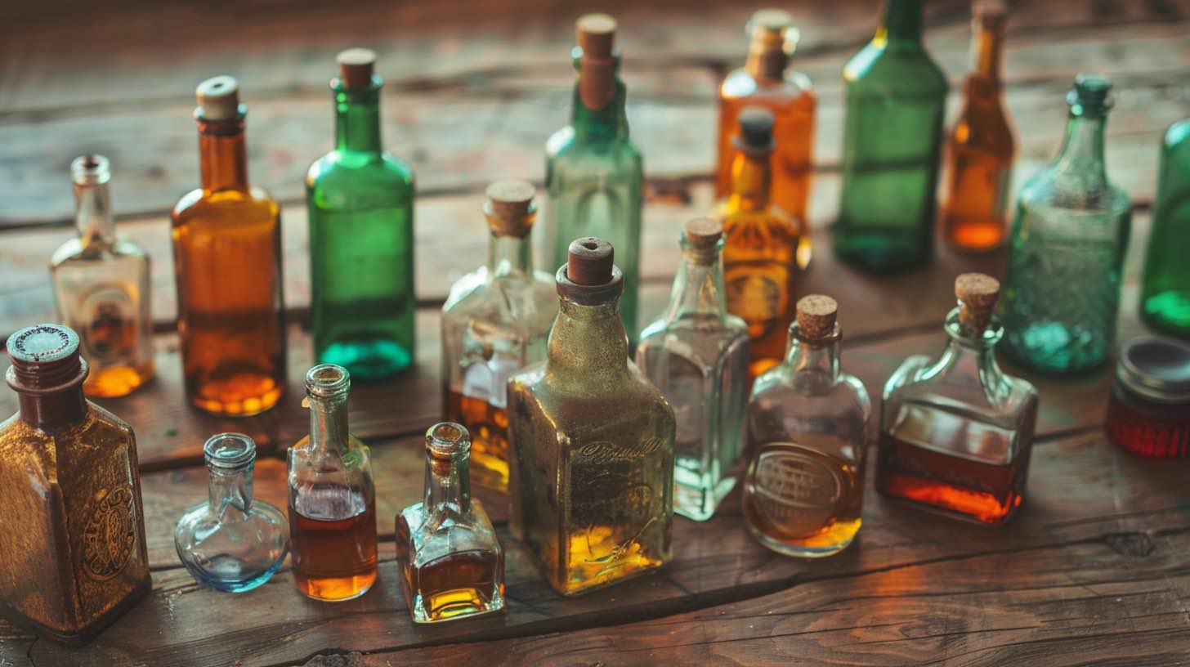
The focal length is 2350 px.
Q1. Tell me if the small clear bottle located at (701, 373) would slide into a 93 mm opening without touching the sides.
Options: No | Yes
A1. Yes

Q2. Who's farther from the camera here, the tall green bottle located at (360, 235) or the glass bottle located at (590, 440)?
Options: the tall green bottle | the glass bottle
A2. the tall green bottle

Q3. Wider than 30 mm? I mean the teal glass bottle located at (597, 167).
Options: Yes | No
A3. Yes

